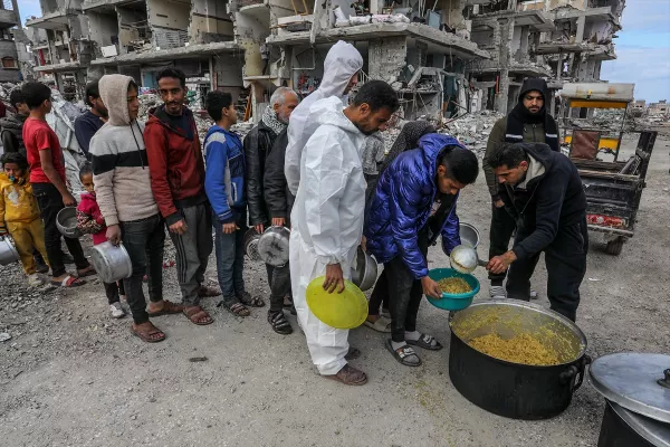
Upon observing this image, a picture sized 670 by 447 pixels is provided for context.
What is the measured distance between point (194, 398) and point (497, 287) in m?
3.00

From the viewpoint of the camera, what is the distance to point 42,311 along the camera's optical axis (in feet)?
12.0

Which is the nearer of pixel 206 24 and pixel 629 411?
pixel 629 411

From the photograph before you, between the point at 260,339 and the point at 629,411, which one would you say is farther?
the point at 260,339

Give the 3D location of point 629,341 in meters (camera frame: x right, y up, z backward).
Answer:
(2.51, -1.00, -3.35)

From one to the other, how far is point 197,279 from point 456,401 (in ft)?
8.26

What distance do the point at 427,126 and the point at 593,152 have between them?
409cm

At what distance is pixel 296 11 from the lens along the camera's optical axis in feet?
56.2

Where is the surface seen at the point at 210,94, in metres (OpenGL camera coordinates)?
(-1.04, 1.08, -3.29)

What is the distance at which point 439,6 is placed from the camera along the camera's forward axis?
2033 centimetres

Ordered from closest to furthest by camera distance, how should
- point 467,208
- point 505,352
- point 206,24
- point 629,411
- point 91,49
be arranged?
point 629,411 → point 505,352 → point 467,208 → point 206,24 → point 91,49

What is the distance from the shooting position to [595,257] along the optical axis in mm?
5109

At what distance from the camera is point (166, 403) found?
2.56 metres

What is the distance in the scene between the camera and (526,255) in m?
2.75

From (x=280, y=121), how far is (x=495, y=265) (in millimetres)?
2077

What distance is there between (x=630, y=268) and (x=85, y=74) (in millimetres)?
34221

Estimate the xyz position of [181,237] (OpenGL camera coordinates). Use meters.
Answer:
(-1.28, -0.12, -3.28)

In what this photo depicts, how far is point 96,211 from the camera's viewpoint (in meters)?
3.38

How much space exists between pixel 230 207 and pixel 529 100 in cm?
307

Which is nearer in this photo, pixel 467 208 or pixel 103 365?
pixel 103 365

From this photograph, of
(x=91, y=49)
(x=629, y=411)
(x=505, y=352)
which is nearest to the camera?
(x=629, y=411)

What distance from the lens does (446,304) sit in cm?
261

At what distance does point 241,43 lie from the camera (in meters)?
18.9
